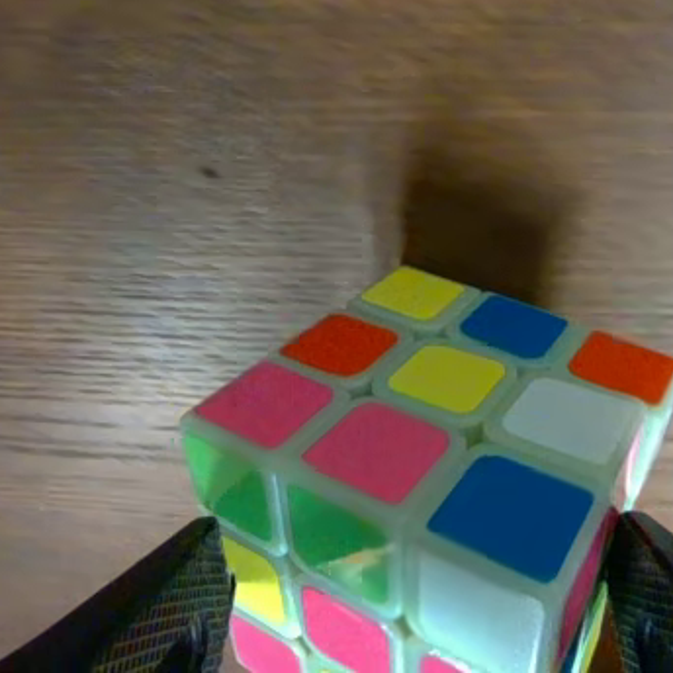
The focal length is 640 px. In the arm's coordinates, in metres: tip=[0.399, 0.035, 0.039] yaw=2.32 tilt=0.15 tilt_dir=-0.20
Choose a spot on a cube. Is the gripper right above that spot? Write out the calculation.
Cube: pixel (435, 466)
Going straight down, the gripper lands at: (420, 547)
Offset right in the picture ≈ 0.003 m
Offset up in the picture ≈ 0.021 m
Picture right, in the arm's axes = (cos(yaw), sin(yaw)) = (cos(2.32), sin(2.32)) = (-0.681, 0.732)
Picture up, in the arm's axes = (-sin(yaw), cos(yaw)) = (-0.732, -0.681)
Move = offset right · picture right + offset up · picture up = 0.003 · (-0.681, 0.732) + 0.021 · (-0.732, -0.681) = (-0.017, -0.012) m
Goal = tip + move = (0.399, 0.035) + (-0.017, -0.012) = (0.382, 0.023) m
Length of the move = √((-0.017)² + (-0.012)²) = 0.021 m
Lined up (within 0.02 m)? 0.021 ≥ 0.02, so no
